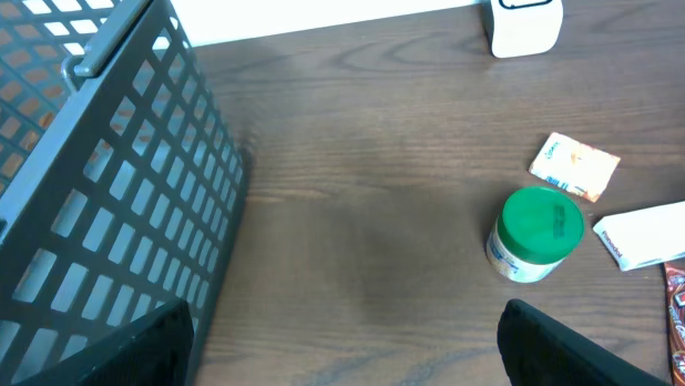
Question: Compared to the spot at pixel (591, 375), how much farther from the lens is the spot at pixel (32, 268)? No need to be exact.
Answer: 119 mm

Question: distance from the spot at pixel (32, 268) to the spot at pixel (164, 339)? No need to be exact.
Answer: 150 mm

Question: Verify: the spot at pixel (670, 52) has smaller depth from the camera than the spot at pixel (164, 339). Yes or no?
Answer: No

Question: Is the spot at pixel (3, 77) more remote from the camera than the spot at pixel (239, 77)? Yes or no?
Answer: No

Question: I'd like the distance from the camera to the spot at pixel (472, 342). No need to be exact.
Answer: 346 mm

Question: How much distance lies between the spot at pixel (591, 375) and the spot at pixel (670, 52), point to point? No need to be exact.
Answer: 612 mm

